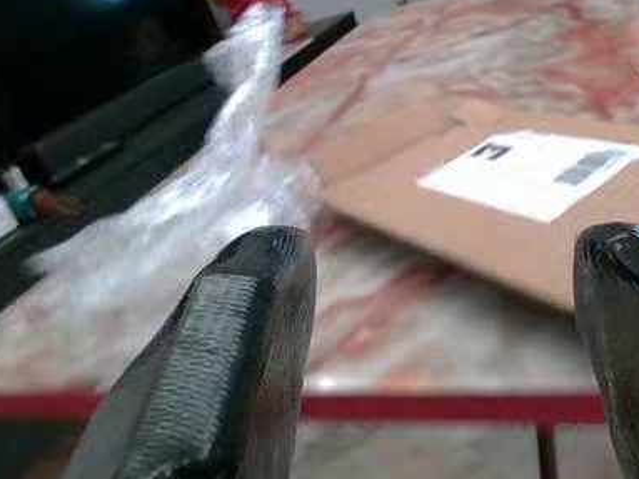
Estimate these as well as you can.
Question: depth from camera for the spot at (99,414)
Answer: Approx. 6.5cm.

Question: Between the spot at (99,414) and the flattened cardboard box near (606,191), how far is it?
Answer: Approx. 29.0cm.

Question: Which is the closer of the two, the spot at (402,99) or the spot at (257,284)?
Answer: The spot at (257,284).

